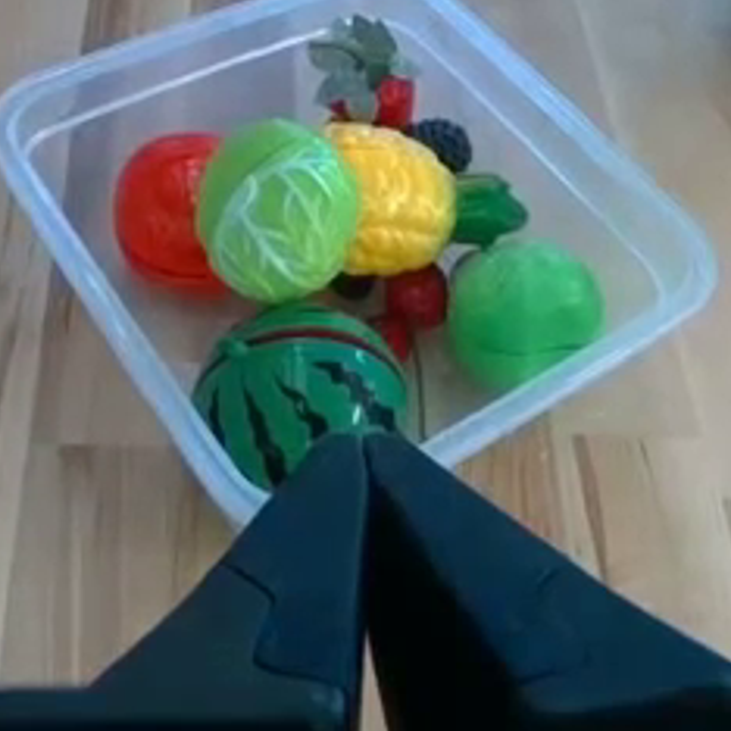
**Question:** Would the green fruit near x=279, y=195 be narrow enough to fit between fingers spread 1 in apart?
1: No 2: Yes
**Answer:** 1

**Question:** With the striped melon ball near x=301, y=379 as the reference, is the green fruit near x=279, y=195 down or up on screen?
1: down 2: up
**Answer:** 2

